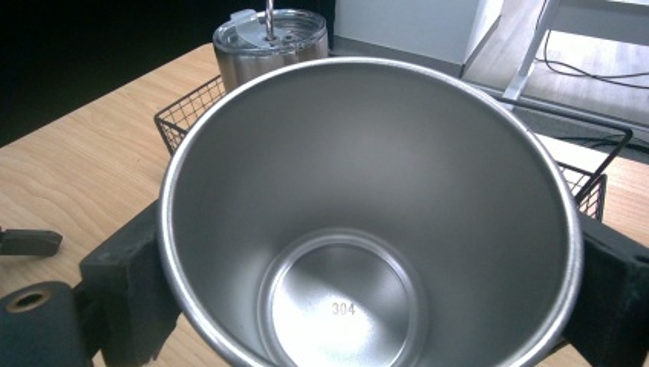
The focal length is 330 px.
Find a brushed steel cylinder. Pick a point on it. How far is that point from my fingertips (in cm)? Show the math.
Where the fingertips would meet: pixel (350, 202), depth ~ 11.2 cm
Brushed steel cylinder: pixel (371, 233), depth ~ 12.0 cm
Ahead = object depth - fingertip depth = 12.0 - 11.2 = 0.8 cm
Right of the fingertips ~ 0.8 cm
Down from the fingertips ~ 1.1 cm
Distance = sqrt(ahead**2 + right**2 + down**2) = sqrt(0.8**2 + 0.8**2 + 1.1**2) = 1.6 cm
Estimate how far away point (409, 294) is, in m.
0.108
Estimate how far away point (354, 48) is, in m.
2.030
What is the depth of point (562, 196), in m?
0.069
